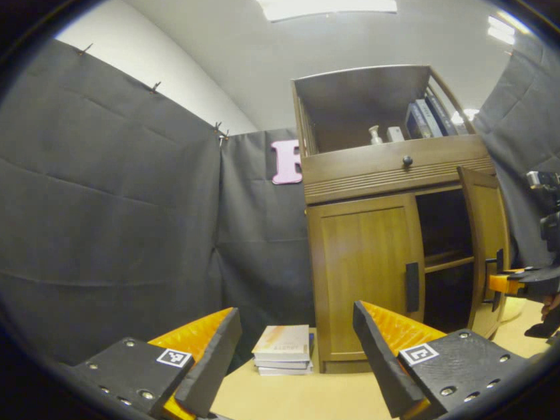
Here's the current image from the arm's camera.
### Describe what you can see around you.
A brown wooden cabinet with a drawer, two lower doors and an open top shelf holding books stands in front of dark curtains. A small stack of books sits on a light surface beside it, and a pink letter hangs on the curtain. Your gripper's two fingers reach in from the bottom, and part of another device is visible at the right edge.

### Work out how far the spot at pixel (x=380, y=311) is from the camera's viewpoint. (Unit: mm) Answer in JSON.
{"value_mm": 104}

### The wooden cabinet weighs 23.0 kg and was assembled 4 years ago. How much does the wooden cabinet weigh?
The wooden cabinet weighs 23.0 kg.

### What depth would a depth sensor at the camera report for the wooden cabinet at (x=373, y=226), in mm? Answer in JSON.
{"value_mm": 367}

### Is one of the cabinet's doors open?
Yes, the right-hand door of the cabinet is open.

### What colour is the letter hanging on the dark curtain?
The letter is pink.

